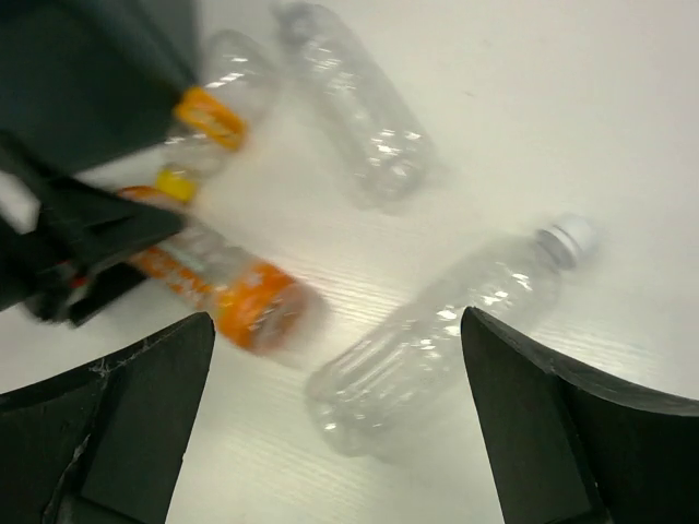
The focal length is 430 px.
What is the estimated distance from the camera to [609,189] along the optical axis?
310 mm

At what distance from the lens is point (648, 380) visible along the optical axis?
0.273 meters

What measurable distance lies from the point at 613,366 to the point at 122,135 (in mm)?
438

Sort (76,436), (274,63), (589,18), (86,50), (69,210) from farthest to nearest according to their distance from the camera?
(274,63) → (589,18) → (86,50) → (69,210) → (76,436)

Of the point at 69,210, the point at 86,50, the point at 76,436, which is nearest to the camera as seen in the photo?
the point at 76,436

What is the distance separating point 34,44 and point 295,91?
0.647ft

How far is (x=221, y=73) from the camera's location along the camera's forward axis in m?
0.393

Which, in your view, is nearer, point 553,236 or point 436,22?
point 553,236

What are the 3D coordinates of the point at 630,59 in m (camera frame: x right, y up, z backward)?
(0.218, 0.161, -0.334)

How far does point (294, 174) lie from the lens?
1.234 feet

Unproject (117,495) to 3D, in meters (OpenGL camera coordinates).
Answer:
(-0.049, -0.048, -0.090)

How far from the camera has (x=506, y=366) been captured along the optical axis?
4.17 inches

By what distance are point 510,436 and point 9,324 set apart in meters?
0.476

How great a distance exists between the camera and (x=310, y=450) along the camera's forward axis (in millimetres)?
313

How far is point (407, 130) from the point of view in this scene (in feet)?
1.187

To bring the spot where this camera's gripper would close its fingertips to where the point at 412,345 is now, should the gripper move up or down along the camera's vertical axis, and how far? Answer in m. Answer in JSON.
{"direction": "down", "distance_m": 0.039}

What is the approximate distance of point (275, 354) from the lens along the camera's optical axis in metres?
0.338

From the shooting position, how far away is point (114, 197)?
28.9 centimetres

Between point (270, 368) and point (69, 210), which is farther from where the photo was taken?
point (270, 368)

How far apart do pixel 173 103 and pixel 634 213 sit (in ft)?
1.222

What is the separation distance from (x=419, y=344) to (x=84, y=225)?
23.5cm

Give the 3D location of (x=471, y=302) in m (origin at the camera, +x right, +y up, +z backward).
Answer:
(0.086, -0.027, -0.312)

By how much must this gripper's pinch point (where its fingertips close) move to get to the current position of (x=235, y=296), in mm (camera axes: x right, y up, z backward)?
(-72, -1, -136)

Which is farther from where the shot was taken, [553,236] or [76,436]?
[553,236]

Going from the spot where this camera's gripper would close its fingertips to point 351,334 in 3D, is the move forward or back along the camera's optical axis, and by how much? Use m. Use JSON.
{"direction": "forward", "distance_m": 0.179}

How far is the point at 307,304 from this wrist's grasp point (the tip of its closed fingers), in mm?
192

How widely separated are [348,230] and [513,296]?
13.5cm
